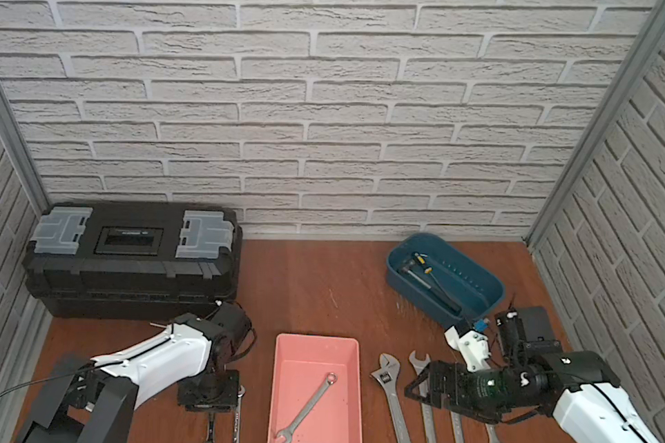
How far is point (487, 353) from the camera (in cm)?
73.9
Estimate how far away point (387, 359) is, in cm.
100.7
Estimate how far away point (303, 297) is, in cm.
112.3
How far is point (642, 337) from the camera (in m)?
0.91
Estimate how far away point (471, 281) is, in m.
1.12
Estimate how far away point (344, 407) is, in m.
0.95
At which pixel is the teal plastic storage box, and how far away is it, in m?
(458, 293), 1.142 m
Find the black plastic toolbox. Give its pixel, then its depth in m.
(188, 260), 0.961 m
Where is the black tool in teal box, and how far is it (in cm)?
(417, 264), 117.0 cm
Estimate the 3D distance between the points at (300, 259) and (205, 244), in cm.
30.0
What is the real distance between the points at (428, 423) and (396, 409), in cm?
6.2
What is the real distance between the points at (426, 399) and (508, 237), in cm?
72.6
